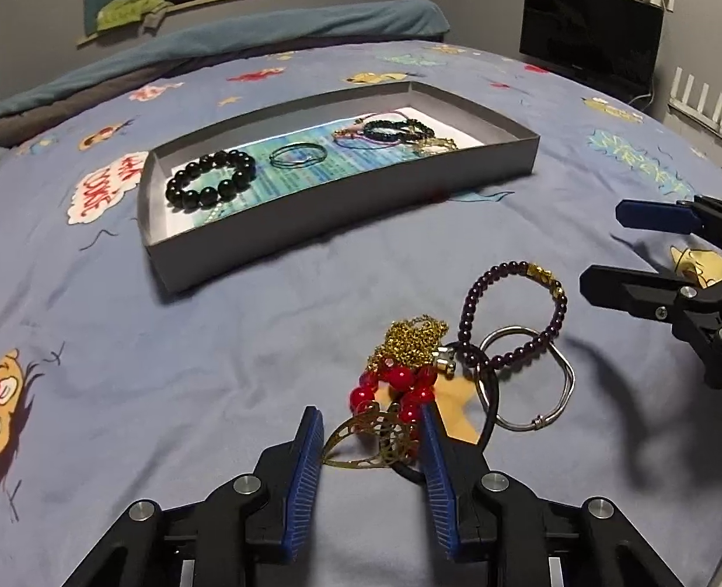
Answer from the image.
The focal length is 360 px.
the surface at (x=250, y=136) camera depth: 325 millimetres
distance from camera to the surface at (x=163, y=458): 110 millimetres
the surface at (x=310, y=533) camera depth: 96 millimetres
